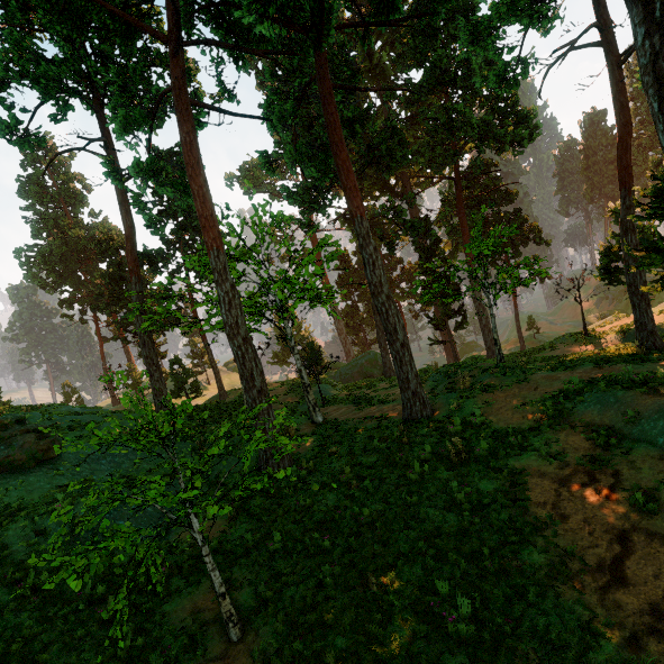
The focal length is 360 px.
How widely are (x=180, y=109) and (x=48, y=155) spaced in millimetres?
57763

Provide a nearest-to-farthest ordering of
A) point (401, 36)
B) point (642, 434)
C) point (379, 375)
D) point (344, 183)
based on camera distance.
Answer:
point (642, 434)
point (344, 183)
point (401, 36)
point (379, 375)

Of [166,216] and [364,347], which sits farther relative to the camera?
[364,347]

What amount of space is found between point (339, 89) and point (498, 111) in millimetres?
19675

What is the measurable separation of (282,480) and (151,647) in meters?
6.67

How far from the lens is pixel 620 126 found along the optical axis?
15593mm

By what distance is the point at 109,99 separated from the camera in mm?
24165

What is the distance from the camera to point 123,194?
23.4 m

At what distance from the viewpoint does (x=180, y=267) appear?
3797cm

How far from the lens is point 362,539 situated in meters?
8.87

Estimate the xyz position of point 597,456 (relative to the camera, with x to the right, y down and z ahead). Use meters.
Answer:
(6.82, 3.20, 9.07)

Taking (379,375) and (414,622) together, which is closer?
(414,622)

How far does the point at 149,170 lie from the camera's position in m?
15.6

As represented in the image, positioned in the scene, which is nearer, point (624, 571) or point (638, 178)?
point (624, 571)

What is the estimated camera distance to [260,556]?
950cm

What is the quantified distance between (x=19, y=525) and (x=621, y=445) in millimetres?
17091

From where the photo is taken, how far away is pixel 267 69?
655 inches

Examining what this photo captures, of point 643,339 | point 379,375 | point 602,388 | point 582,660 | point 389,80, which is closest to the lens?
point 582,660

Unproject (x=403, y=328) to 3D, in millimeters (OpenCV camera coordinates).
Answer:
(3119, -145, 15395)

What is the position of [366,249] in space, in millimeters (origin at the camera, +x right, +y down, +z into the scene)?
(1510, -3495, 15271)

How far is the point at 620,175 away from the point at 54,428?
29.7 m

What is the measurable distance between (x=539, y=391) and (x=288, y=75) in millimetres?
28139

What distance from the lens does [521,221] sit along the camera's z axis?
38.9 meters
